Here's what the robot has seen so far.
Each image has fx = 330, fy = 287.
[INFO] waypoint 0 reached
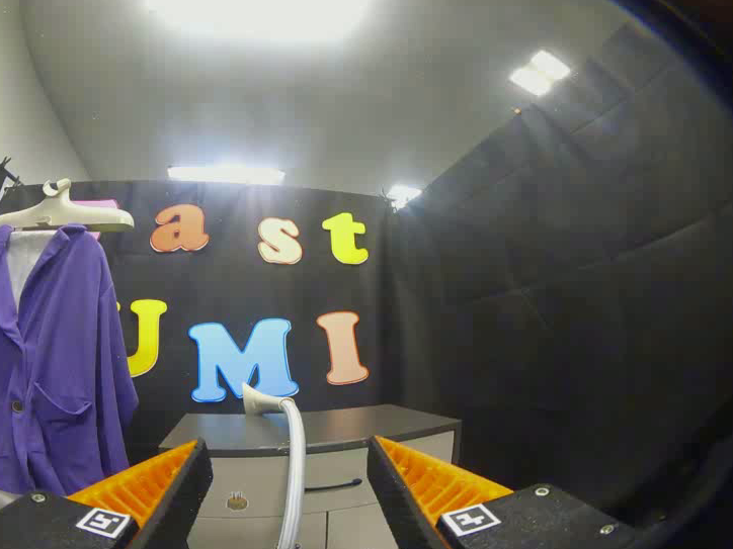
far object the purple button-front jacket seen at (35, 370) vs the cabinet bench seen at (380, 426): the cabinet bench
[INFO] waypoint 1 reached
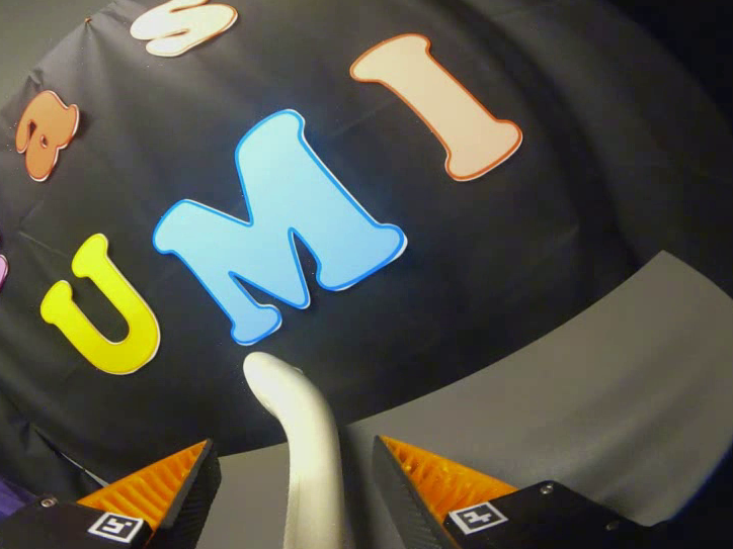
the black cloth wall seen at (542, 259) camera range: 538 mm
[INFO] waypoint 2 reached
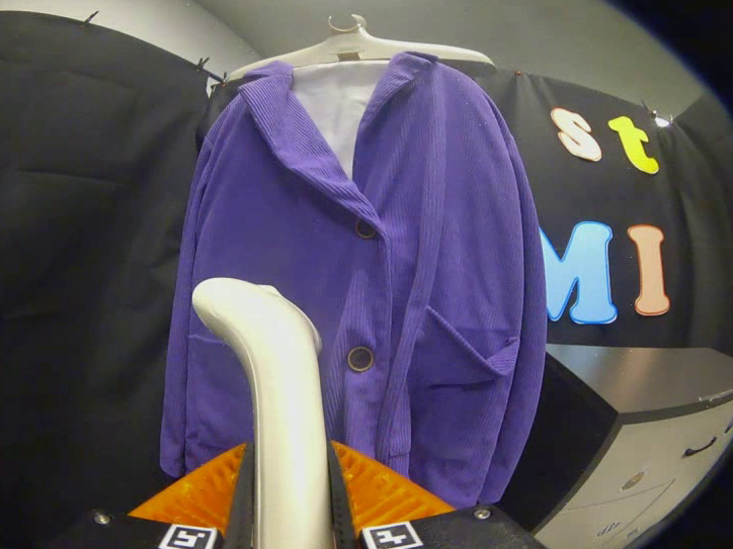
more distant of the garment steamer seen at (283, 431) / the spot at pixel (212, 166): the spot at pixel (212, 166)
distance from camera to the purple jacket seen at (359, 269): 277 mm
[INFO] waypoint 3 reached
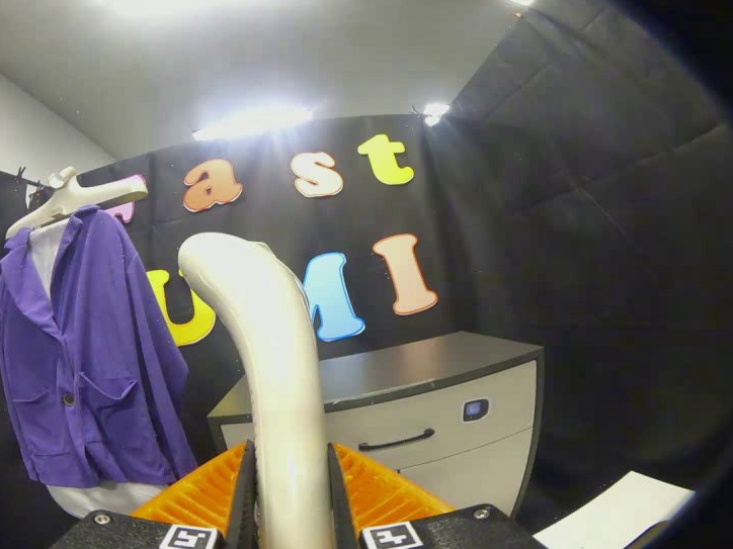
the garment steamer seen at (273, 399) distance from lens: 114 mm
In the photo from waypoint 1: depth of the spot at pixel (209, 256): 503 mm
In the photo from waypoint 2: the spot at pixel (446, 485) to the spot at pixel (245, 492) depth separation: 173 mm
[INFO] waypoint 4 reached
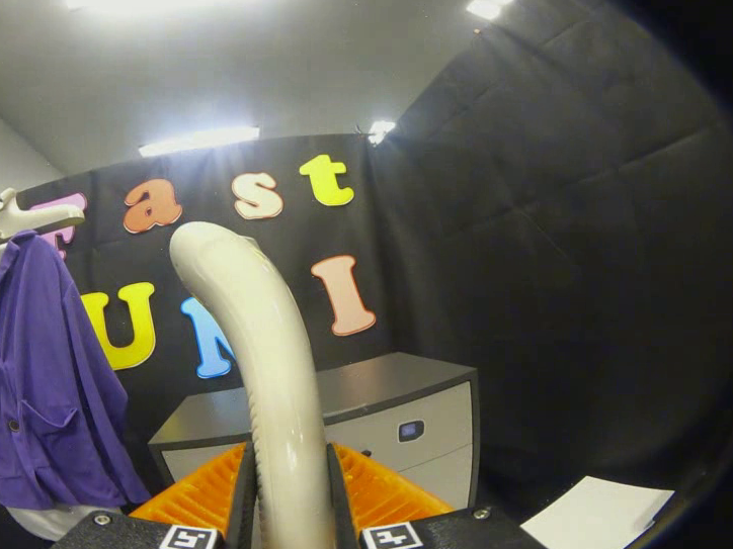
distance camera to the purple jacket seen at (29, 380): 282 mm
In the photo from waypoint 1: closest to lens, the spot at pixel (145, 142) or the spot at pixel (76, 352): the spot at pixel (145, 142)
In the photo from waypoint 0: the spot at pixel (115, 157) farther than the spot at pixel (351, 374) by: 1242 mm
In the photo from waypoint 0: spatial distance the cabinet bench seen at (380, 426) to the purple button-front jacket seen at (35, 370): 611 mm
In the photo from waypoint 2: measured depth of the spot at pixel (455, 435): 256 mm
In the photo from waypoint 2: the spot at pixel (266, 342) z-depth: 136 mm
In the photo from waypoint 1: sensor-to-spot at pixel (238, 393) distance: 571 mm
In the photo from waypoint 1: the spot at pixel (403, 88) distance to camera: 449 mm
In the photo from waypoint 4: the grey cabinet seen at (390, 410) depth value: 440 mm
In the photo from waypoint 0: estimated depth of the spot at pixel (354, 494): 422 mm
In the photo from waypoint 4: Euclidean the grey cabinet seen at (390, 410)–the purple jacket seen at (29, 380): 568 mm
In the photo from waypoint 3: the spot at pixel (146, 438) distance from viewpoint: 368 mm
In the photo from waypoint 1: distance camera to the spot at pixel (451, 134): 475 mm
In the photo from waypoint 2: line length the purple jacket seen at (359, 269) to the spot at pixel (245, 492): 219 mm
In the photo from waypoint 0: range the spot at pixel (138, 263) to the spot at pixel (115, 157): 2485 mm
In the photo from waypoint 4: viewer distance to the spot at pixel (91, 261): 845 mm
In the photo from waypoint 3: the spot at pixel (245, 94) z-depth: 2359 mm
